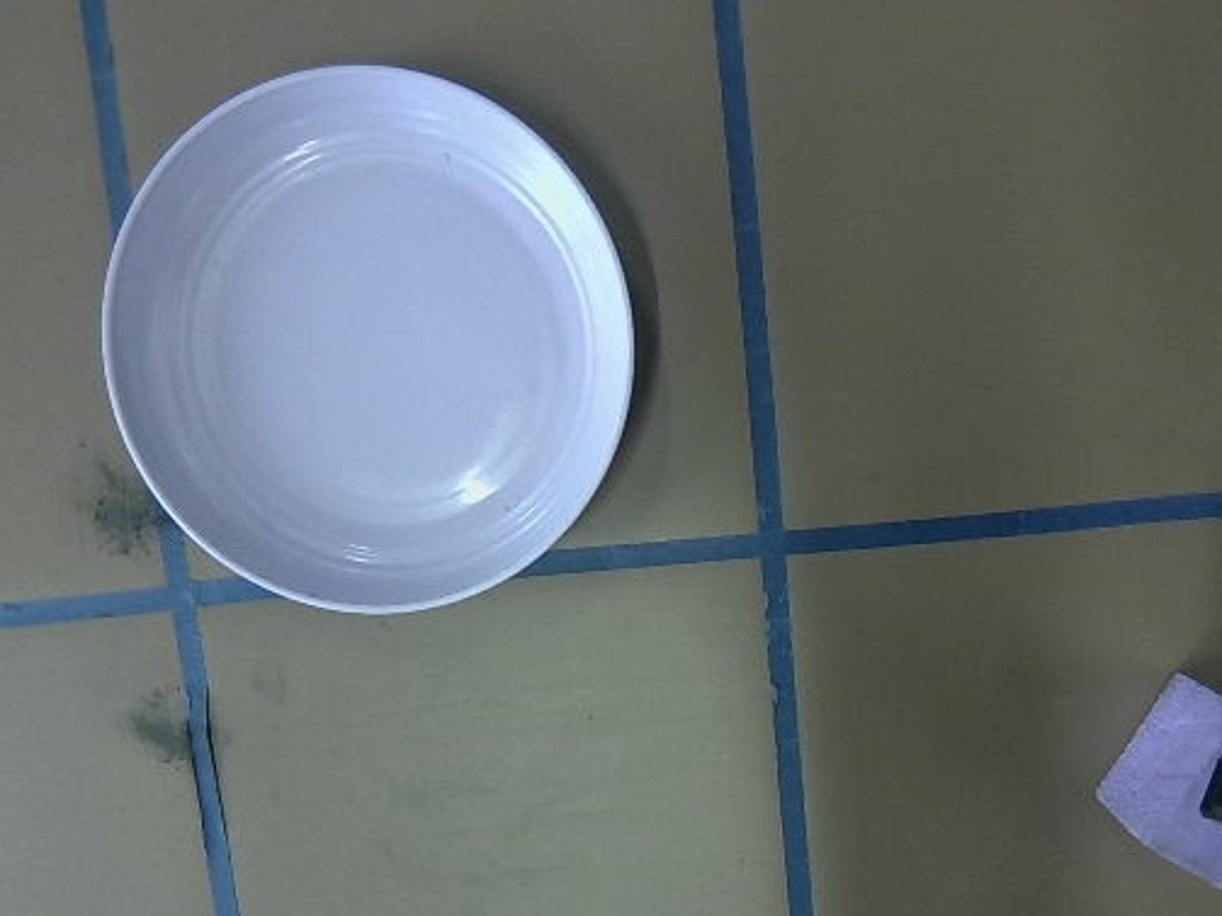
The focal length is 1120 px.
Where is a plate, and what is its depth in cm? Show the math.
Location: (368, 329)
Edge pixels: (368, 66), (368, 611)
Span in the image = 611 - 66 = 545 px
Actual span ≈ 20.0 cm
Depth = focal length × actual span / span in the image = 1120 × 20.0 / 545 = 41.1 cm
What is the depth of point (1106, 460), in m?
0.439
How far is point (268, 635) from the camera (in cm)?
45.9
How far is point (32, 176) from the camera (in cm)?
43.8
